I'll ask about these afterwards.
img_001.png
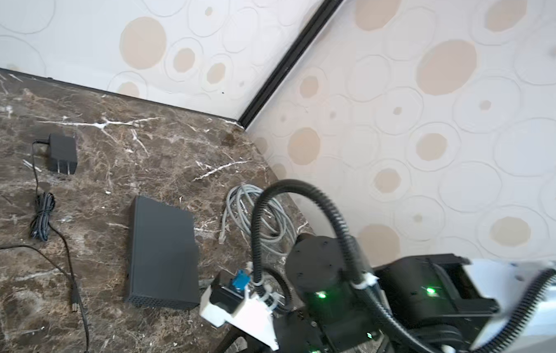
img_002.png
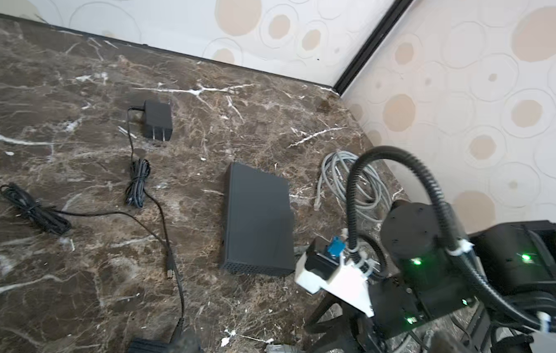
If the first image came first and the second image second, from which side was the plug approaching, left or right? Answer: left
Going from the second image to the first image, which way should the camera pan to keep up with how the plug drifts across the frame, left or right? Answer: left
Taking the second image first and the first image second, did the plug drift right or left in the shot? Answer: left
